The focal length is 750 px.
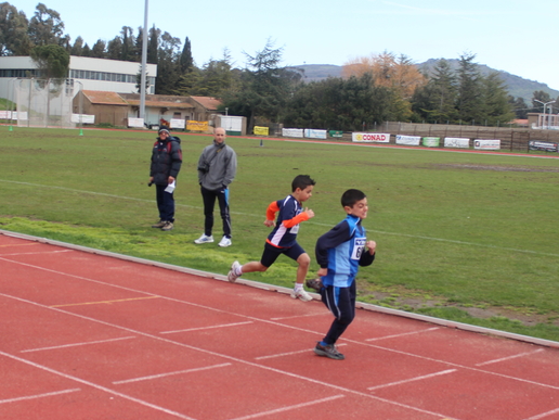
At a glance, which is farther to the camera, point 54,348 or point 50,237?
point 50,237

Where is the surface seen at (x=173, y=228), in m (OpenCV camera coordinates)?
(-2.09, 0.36, 14.65)

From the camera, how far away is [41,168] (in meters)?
26.1

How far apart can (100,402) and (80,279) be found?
4373 millimetres

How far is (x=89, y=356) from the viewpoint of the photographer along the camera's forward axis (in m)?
6.61

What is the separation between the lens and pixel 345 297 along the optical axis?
6.85m

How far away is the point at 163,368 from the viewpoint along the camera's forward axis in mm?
6393

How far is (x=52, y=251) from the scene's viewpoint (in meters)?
11.5

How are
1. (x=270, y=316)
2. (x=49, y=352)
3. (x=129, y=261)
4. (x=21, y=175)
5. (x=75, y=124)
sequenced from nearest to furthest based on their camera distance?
1. (x=49, y=352)
2. (x=270, y=316)
3. (x=129, y=261)
4. (x=21, y=175)
5. (x=75, y=124)

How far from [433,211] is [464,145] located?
5512 centimetres

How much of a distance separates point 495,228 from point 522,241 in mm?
1613

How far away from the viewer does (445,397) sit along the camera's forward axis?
614 cm

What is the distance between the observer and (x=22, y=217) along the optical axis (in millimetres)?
14935

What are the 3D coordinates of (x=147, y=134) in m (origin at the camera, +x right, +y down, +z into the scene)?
(-12.36, -7.12, 69.36)

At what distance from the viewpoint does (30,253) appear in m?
11.2

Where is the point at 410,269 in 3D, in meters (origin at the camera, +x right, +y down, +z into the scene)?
(1.97, 0.90, 11.45)

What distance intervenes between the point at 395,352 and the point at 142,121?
237 feet

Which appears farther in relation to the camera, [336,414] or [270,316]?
[270,316]

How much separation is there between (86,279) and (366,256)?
4.38 metres

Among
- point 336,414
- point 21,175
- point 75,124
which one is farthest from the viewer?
point 75,124

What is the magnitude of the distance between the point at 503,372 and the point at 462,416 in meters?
1.33

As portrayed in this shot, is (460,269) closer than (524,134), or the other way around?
(460,269)

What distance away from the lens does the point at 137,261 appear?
1096 cm
